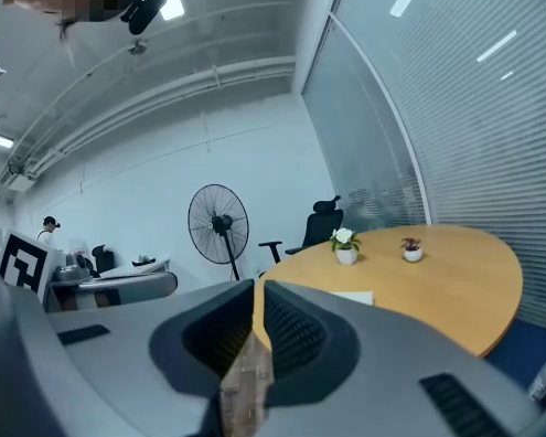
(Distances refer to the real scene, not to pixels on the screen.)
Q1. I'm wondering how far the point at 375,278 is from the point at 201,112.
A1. 8.7 feet

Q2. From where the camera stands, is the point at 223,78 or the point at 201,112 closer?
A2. the point at 223,78

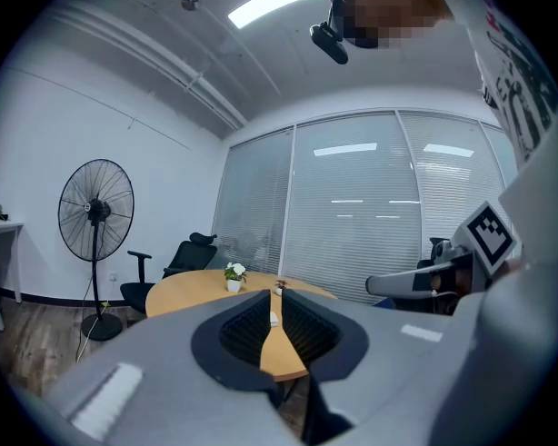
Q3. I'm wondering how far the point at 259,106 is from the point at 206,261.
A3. 8.0 feet

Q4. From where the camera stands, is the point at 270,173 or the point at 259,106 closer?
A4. the point at 270,173

